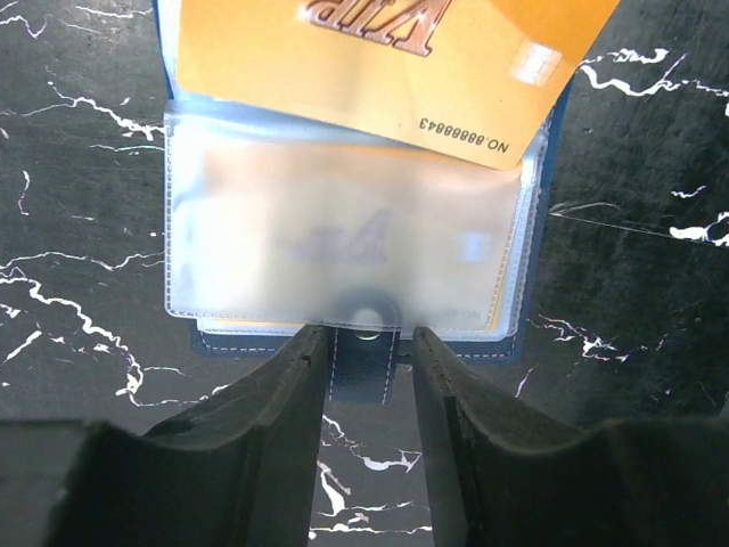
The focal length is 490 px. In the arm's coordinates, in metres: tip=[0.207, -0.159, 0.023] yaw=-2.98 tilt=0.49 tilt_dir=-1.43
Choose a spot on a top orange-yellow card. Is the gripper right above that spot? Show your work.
Top orange-yellow card: pixel (439, 74)
Going straight down, the gripper lands at: (367, 336)
Error right in the picture ≈ 0.017 m
Error up in the picture ≈ 0.073 m
Picture right, in the arm's axes = (cos(yaw), sin(yaw)) = (cos(-2.98), sin(-2.98)) = (-0.987, -0.161)
Picture up, in the arm's axes = (-sin(yaw), cos(yaw)) = (0.161, -0.987)
Move = error right × picture right + error up × picture up = 0.017 × (-0.987, -0.161) + 0.073 × (0.161, -0.987) = (-0.005, -0.075) m
New position = tip + move = (0.207, -0.159) + (-0.005, -0.075) = (0.202, -0.234) m
Distance to move = √((-0.005)² + (-0.075)²) = 0.075 m
Lined up (within 0.02 m)? 0.075 ≥ 0.02, so no
